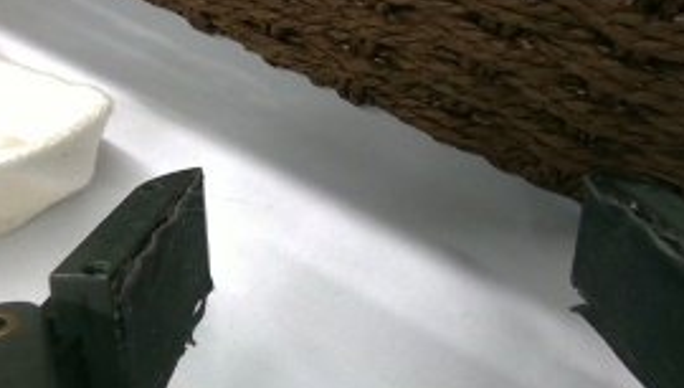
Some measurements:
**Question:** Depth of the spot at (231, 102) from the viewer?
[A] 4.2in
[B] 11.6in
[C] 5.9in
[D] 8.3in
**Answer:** [C] 5.9in

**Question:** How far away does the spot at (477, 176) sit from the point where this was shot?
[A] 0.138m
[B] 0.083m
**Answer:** [A] 0.138m

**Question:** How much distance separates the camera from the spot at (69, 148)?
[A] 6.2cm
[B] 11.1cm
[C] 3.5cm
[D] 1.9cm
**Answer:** [B] 11.1cm

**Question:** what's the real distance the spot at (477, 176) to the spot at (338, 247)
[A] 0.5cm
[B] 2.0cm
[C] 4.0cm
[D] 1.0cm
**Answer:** [C] 4.0cm

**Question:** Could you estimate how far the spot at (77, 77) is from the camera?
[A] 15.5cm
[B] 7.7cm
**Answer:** [A] 15.5cm

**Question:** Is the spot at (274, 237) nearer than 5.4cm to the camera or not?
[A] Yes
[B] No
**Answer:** [B] No

